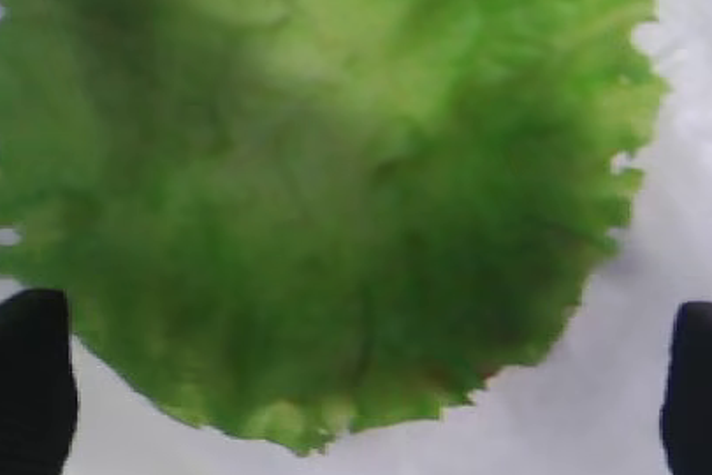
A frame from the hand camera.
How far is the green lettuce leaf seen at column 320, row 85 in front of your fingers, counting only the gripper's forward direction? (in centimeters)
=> 3.1
